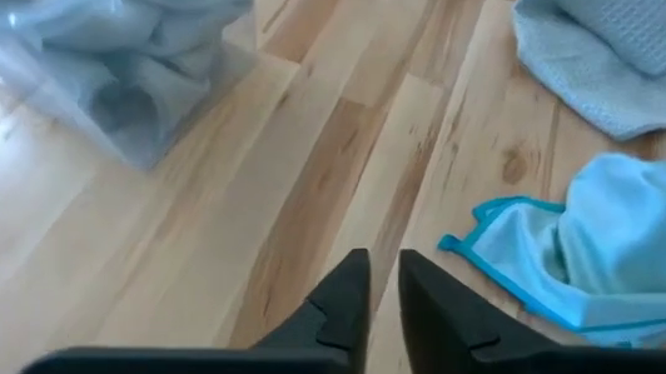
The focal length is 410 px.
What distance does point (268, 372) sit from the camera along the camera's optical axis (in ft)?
0.111

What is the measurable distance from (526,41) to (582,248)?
20.1 cm

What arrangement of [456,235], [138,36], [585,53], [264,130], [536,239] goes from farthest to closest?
[585,53] > [264,130] > [456,235] > [536,239] > [138,36]

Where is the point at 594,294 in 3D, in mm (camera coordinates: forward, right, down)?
(226, 152, 63)

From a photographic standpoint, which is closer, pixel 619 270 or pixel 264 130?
pixel 619 270

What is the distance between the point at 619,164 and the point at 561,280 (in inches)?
3.79

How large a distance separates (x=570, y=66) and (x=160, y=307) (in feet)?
1.248

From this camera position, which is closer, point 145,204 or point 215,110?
point 145,204

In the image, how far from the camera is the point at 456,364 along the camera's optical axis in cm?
6.1

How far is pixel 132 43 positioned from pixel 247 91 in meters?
0.116

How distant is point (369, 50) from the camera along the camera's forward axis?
372 millimetres

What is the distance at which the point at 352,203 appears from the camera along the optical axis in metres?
0.298

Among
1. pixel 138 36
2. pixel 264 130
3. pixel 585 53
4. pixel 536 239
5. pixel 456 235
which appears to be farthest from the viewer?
pixel 585 53

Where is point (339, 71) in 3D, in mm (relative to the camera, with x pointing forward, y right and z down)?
(358, 6, -100)

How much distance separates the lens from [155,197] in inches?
11.56

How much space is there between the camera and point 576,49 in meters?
0.358

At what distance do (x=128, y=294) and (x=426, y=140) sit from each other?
241 mm

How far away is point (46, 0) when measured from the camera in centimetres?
16.8

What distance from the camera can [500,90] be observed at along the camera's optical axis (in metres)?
0.356

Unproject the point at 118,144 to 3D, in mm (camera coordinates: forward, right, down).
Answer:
(273, -141, -28)

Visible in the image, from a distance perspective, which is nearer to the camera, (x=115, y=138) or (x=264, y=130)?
(x=115, y=138)

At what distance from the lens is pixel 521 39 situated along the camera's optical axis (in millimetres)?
363

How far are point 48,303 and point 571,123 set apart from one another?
41.5 centimetres
